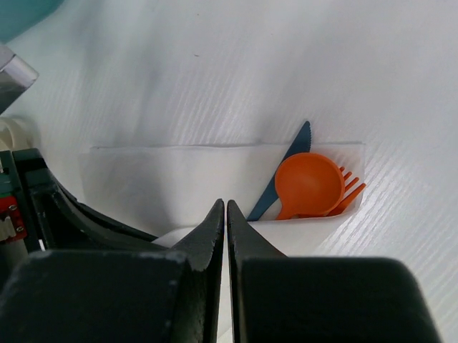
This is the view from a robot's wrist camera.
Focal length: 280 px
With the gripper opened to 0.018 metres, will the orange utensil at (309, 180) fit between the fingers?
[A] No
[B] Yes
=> A
